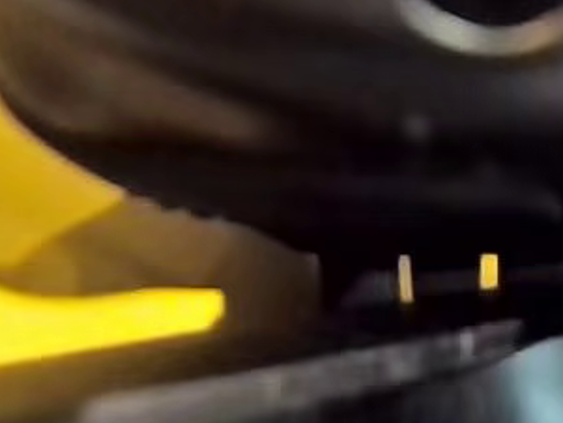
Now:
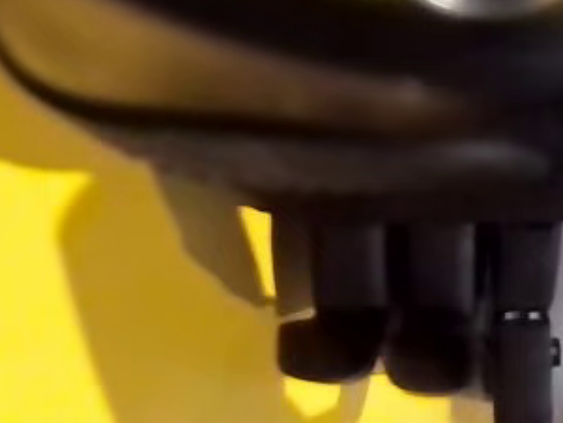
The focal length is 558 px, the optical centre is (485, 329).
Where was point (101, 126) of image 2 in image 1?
on the gripper
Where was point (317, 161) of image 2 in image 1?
on the gripper
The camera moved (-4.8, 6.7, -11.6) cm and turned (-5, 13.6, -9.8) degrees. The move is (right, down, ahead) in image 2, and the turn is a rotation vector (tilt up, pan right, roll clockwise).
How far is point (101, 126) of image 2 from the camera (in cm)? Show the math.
In image 1: it moves with the camera, so can't triangulate
Estimated depth ≈ 5.7 cm
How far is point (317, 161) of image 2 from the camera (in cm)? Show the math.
In image 1: it moves with the camera, so can't triangulate
Estimated depth ≈ 5.7 cm
